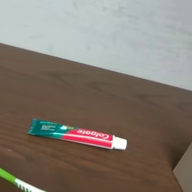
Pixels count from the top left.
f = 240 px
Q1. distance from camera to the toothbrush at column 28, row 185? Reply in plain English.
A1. The camera is 27.1 centimetres from the toothbrush at column 28, row 185.

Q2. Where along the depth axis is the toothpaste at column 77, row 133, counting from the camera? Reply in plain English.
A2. About 36.3 centimetres from the camera.

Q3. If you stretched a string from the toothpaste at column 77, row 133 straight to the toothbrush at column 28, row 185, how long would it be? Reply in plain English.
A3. Roughly 11.4 centimetres.

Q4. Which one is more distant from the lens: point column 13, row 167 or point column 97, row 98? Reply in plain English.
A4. Farther: point column 97, row 98

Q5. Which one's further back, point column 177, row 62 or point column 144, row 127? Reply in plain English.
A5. Point column 177, row 62 is more distant.

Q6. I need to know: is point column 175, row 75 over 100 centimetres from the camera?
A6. No.

